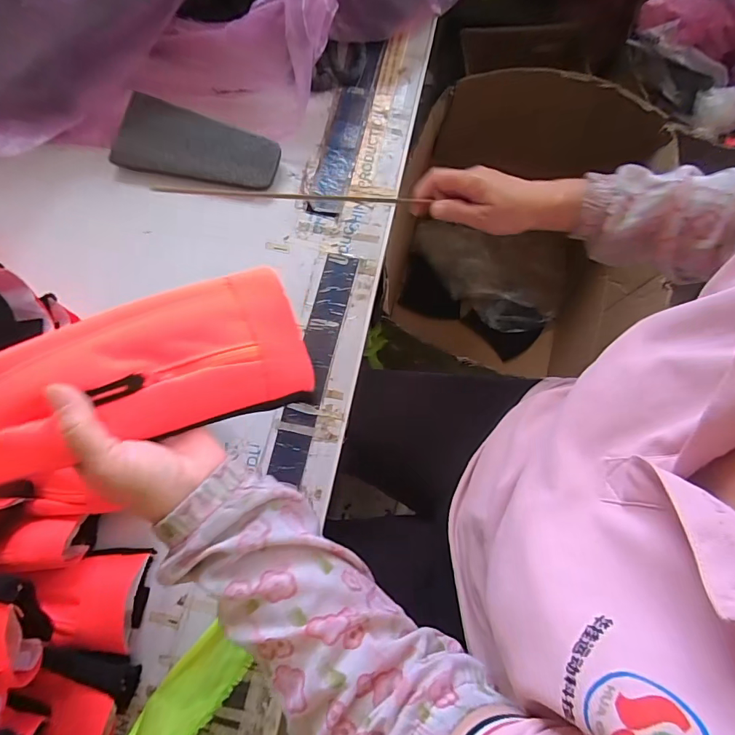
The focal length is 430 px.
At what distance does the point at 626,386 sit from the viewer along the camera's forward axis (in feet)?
0.960

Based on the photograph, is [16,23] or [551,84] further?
[551,84]

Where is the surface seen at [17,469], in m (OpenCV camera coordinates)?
(-0.212, 0.061, 0.262)

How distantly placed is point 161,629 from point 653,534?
45.5 centimetres

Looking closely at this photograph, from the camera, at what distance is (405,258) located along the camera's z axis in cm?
128.3

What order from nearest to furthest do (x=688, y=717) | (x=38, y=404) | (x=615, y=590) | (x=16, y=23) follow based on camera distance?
(x=688, y=717)
(x=615, y=590)
(x=38, y=404)
(x=16, y=23)

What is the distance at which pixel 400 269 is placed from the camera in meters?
1.278

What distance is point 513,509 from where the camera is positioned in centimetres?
31.2

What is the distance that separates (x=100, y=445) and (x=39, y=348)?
7.7 centimetres

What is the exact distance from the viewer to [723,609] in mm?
150

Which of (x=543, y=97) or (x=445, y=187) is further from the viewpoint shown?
(x=543, y=97)

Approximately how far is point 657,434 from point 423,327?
1017 millimetres

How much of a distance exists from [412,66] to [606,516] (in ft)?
1.999

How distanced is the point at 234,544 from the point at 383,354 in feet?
2.230

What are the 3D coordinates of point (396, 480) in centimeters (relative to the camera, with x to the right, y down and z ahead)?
(3.8, 14.9, 56.8)

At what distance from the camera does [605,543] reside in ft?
0.774

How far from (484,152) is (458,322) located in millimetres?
453

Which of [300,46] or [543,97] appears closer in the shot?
[300,46]

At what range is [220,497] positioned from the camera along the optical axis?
28.5 cm

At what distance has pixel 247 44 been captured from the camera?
53.4 cm

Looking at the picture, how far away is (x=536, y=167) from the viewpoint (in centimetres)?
99.4

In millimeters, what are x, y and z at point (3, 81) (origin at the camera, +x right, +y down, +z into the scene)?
(-432, -339, 512)

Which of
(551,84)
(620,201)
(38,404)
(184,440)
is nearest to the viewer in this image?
(38,404)
